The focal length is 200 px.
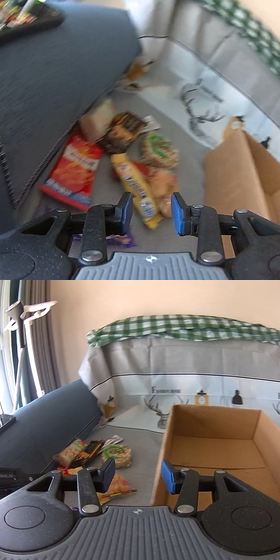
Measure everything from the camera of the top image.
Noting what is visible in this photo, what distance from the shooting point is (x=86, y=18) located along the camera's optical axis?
0.263 metres

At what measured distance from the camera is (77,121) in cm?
31.5

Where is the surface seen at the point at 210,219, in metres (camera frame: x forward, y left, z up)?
(0.084, -0.032, -0.037)

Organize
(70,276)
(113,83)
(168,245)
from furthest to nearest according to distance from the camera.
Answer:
(113,83), (168,245), (70,276)

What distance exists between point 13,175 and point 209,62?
65.1 cm

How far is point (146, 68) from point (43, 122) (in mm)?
478

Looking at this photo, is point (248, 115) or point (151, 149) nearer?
point (151, 149)

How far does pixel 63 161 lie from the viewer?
26.3 centimetres

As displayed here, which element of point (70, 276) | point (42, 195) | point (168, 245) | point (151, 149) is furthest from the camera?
point (151, 149)

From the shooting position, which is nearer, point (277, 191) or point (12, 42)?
point (12, 42)

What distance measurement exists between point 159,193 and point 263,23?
746 mm

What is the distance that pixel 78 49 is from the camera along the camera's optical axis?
8.33 inches

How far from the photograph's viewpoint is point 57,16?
17.9 cm

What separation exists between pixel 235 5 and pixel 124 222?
74.0 cm

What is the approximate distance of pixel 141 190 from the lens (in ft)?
0.922

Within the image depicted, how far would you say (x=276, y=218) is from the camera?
45.4 centimetres

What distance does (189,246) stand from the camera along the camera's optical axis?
0.966ft

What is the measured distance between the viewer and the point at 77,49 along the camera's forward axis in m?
0.210

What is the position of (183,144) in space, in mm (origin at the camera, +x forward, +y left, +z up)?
(501, -109, -12)

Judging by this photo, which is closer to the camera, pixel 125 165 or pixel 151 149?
pixel 125 165

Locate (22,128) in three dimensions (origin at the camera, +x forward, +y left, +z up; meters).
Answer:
(0.133, 0.088, 0.010)

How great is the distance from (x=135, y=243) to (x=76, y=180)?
0.382 feet

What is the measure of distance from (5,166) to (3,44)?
0.305ft
